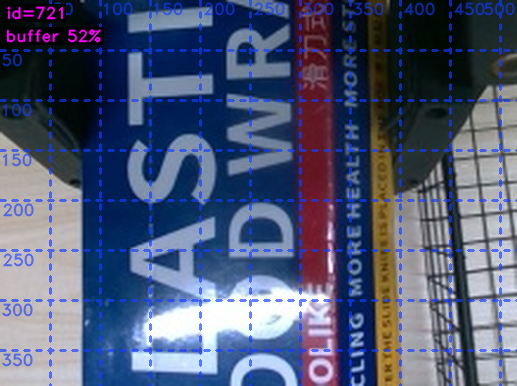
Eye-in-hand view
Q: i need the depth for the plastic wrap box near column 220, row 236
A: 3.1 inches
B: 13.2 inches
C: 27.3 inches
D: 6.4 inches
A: A
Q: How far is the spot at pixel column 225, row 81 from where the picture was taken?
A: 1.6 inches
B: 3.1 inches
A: B
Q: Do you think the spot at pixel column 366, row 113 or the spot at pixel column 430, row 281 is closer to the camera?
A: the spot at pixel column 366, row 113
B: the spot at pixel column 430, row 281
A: A
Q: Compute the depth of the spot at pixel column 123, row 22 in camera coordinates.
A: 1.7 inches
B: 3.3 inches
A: B
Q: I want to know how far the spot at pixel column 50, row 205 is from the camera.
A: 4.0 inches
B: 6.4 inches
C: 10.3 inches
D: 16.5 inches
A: C
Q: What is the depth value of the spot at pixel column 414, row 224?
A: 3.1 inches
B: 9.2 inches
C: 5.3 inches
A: B
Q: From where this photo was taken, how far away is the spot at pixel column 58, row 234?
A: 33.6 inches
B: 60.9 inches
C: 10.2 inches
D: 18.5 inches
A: C
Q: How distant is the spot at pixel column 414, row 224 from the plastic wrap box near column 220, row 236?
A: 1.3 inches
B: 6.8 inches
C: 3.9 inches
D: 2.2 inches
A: B
